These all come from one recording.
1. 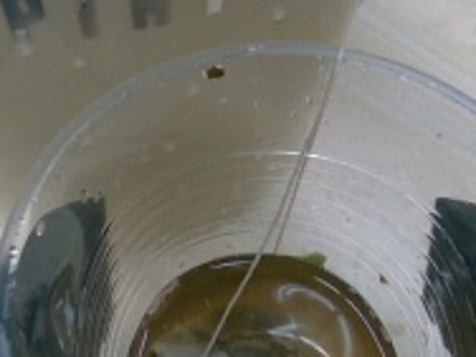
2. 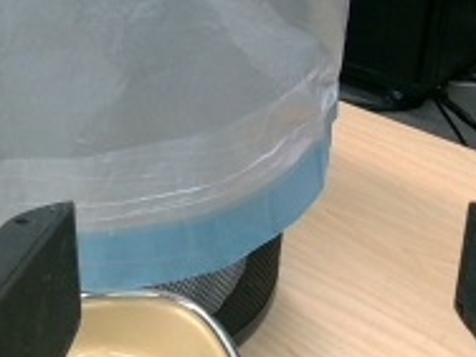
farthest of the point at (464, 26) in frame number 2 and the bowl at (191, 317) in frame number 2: The point at (464, 26) in frame number 2
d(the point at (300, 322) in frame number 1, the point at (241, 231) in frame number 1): 28 millimetres
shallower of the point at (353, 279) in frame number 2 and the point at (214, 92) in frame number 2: The point at (214, 92) in frame number 2
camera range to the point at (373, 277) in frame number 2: 403 millimetres
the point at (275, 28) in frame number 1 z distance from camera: 107 millimetres
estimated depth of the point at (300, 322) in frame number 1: 141 millimetres
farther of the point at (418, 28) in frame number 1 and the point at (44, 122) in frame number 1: The point at (418, 28) in frame number 1
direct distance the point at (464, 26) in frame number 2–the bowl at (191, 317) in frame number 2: 1937 millimetres
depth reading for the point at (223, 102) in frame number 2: 189 millimetres
